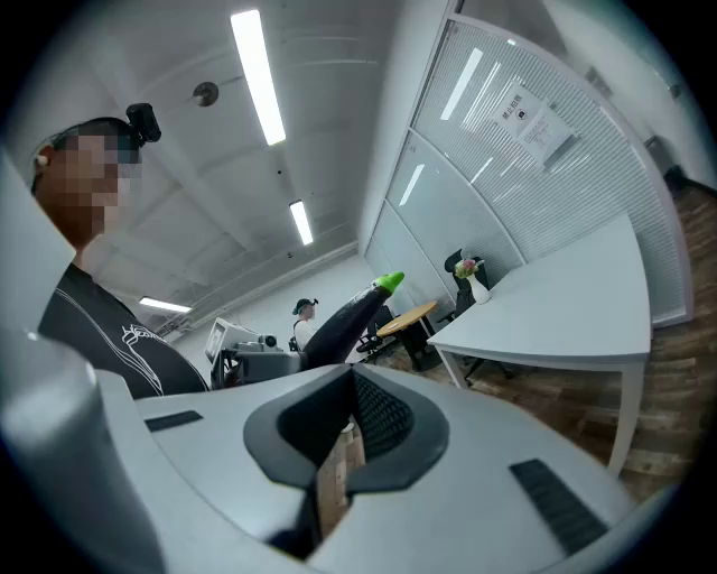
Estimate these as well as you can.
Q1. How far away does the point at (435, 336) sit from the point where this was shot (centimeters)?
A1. About 99.5 cm from the camera.

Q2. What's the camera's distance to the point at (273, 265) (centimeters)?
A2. Close to 476.7 cm.

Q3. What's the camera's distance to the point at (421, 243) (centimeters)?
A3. 227.3 cm.

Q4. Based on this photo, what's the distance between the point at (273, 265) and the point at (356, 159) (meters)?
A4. Close to 3.679 m.

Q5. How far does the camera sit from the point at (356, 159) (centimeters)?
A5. 257.1 cm.

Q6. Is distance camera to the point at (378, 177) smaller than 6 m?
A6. yep

